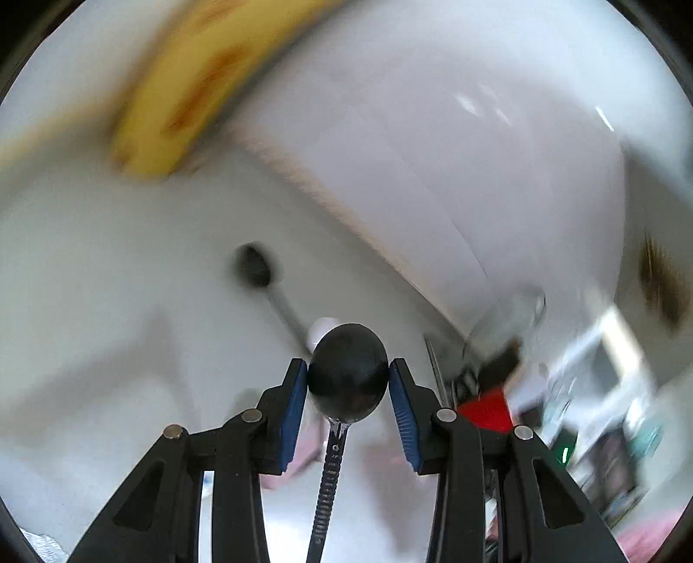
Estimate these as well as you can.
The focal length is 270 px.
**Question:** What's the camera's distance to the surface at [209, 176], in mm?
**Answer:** In this image, the depth of the surface at [209, 176] is roughly 270mm.

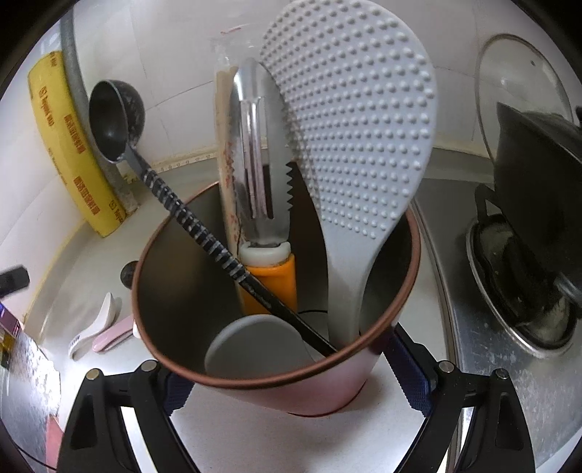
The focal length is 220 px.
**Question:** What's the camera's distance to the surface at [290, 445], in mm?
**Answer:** In this image, the depth of the surface at [290, 445] is roughly 126mm.

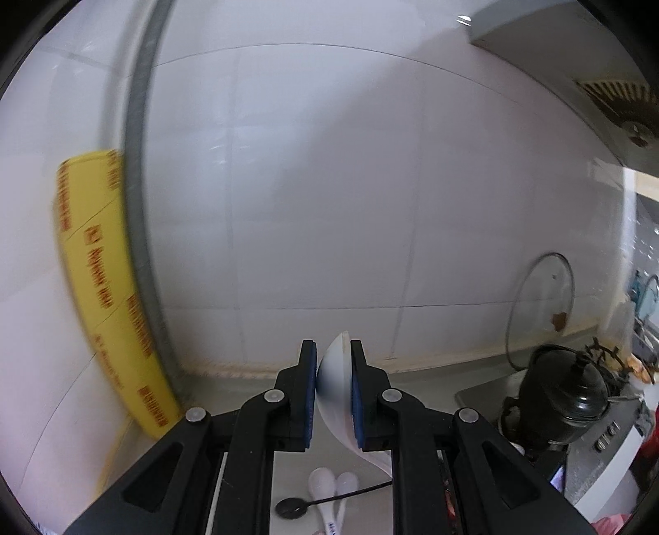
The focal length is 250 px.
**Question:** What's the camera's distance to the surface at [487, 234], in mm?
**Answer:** In this image, the depth of the surface at [487, 234] is roughly 418mm.

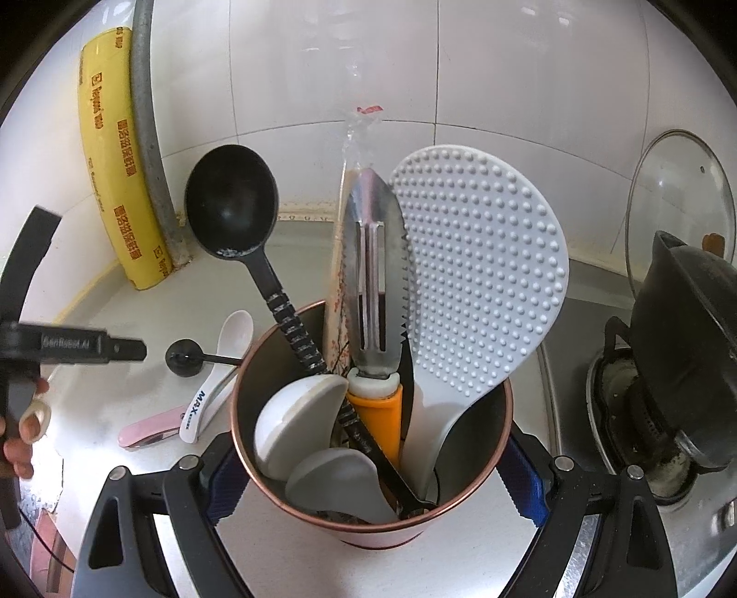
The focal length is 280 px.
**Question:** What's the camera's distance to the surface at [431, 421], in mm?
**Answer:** In this image, the depth of the surface at [431, 421] is roughly 97mm.

